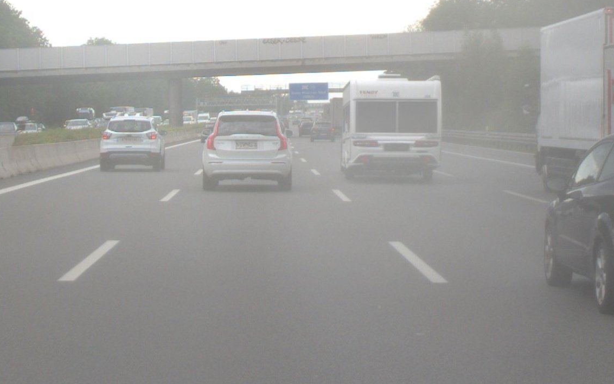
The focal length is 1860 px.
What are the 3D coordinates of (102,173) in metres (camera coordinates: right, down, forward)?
(-6.23, -0.56, 56.41)

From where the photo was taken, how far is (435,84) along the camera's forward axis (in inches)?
1762

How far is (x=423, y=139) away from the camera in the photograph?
44384mm

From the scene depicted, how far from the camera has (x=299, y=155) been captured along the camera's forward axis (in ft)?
126

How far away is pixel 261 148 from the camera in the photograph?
38.3 m

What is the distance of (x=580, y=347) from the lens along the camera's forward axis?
1314cm

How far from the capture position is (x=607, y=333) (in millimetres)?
13862

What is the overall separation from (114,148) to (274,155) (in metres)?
16.3

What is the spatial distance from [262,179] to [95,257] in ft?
56.7

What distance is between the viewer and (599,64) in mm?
31905

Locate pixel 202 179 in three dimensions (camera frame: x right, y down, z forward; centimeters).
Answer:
(-217, -27, 3845)

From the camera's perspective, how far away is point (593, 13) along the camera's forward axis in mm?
32147

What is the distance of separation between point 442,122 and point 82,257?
79.2ft

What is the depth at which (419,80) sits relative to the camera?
45.8 meters

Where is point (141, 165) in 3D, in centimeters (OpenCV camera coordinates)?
(-483, -77, 5410)
